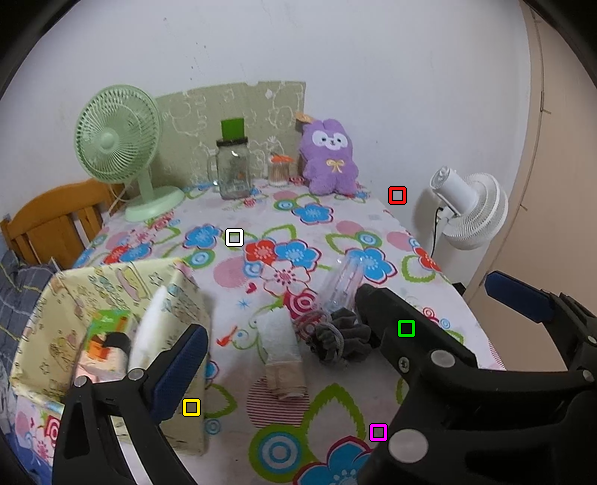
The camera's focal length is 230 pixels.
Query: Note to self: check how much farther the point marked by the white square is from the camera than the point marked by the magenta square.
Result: 230 mm
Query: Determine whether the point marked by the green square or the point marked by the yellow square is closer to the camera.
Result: the point marked by the green square
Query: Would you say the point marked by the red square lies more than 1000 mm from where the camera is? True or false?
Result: false
